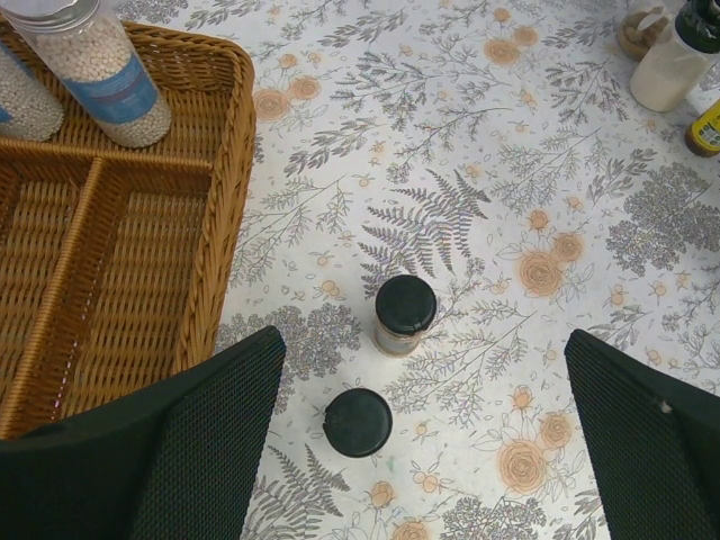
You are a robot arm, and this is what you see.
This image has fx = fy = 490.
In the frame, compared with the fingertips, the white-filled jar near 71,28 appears higher.
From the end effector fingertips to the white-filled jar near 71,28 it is 0.34 m.
